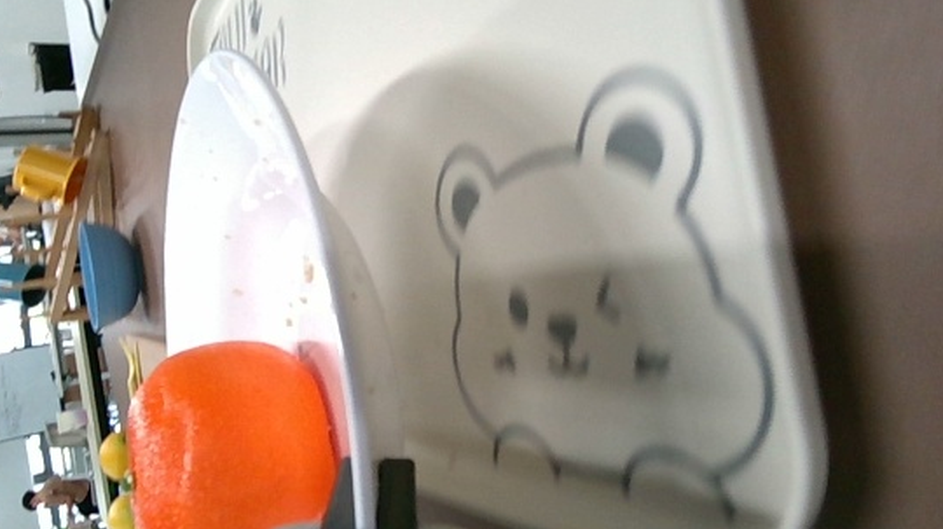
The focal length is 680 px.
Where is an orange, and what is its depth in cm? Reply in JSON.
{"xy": [234, 461], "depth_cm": 18.1}
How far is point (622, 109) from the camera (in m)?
0.161
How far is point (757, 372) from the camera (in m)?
0.140
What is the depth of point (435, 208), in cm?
23.5
